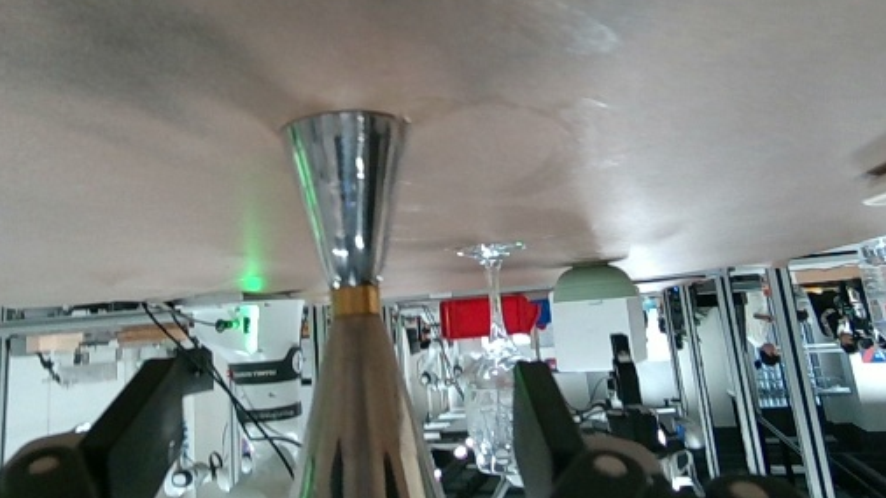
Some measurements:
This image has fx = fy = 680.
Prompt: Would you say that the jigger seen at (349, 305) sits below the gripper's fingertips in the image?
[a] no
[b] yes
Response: a

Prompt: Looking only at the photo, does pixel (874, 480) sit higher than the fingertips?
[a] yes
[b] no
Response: b

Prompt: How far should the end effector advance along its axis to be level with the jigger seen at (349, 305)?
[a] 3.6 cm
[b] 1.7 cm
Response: a

